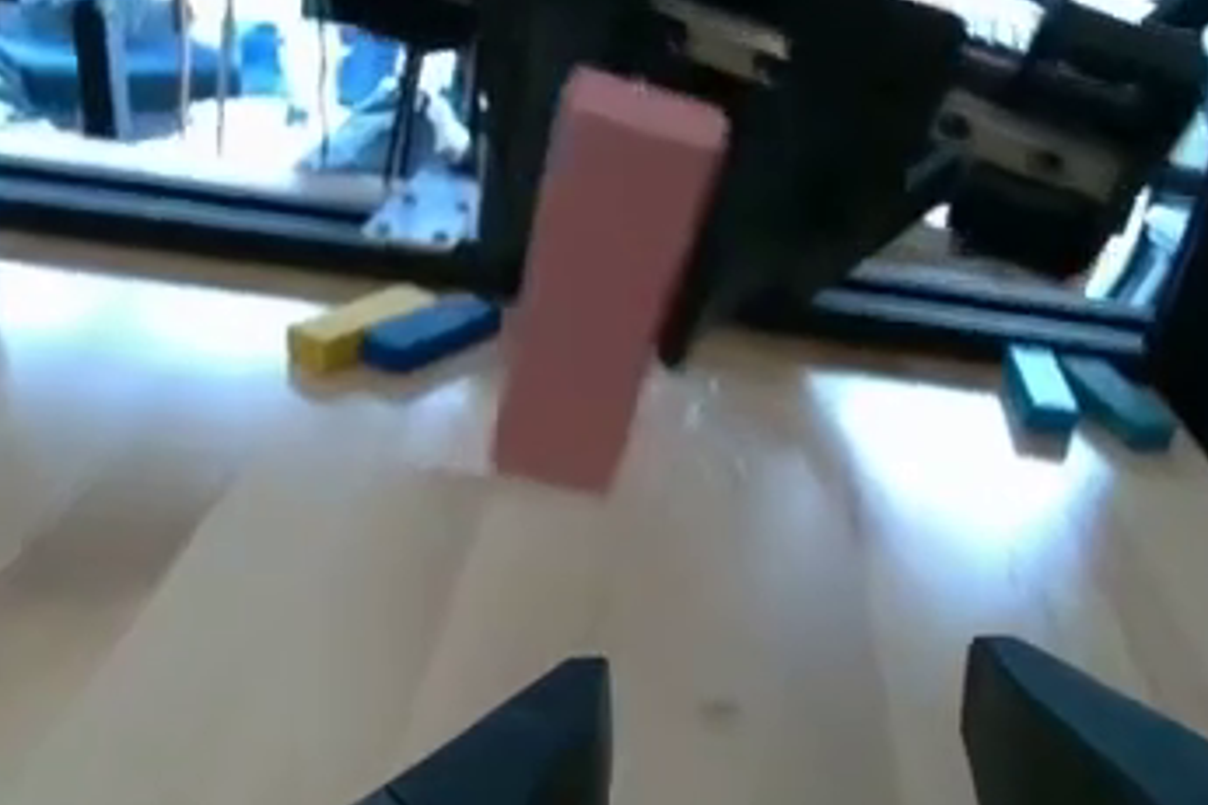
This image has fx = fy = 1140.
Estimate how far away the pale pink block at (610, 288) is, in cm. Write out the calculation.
Physical size ≈ 2.3 cm
Edge pixels: (527, 264), (665, 304)
Size in pixels = √((665 − 527)² + (304 − 264)²) = 144 px
Distance = focal length × physical size / size in pixels = 1140 × 2.3 / 144 = 18.2 cm
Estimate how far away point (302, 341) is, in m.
0.501
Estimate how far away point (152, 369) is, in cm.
48.5
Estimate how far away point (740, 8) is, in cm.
22.5
